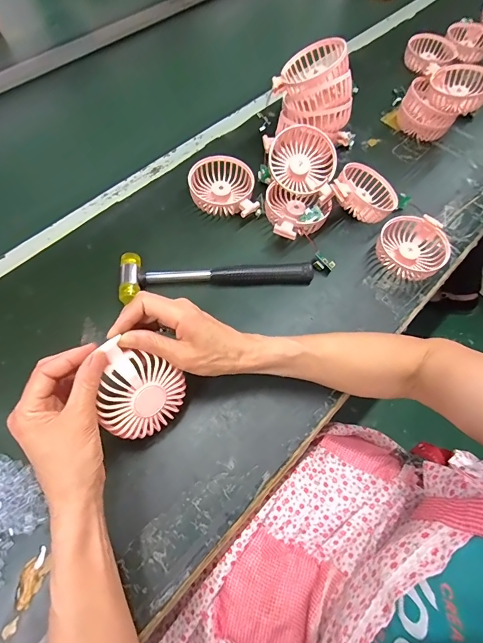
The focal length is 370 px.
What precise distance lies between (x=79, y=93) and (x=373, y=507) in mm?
1292

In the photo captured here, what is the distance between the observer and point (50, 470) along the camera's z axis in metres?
0.28

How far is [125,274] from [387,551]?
0.38 m

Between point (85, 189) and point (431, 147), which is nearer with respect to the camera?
point (431, 147)

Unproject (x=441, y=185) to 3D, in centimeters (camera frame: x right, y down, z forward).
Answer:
(30.9, -21.0, 57.0)

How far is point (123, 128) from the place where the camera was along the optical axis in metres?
1.18

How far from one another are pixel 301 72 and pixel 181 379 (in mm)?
468

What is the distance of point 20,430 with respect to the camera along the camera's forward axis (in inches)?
11.06

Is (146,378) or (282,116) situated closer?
(146,378)

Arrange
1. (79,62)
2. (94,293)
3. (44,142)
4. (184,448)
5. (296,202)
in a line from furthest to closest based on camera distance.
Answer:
1. (44,142)
2. (79,62)
3. (296,202)
4. (94,293)
5. (184,448)

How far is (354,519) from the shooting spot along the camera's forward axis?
1.378 ft

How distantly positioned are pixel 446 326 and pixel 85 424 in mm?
1272

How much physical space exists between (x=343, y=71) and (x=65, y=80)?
0.95 metres

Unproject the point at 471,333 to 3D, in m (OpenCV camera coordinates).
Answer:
(0.773, 0.040, 1.241)

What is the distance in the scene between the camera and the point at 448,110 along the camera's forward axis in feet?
1.85

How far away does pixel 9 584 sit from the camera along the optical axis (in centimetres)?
32.3

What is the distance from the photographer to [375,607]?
0.25m

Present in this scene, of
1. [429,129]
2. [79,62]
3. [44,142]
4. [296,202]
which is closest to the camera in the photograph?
[296,202]

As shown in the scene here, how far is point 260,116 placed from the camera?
55.2cm

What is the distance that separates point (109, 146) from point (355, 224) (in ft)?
3.31

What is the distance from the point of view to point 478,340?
1.24 metres

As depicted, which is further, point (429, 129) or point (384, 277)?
point (429, 129)

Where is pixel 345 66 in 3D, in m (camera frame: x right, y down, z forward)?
(0.137, -0.336, 0.486)
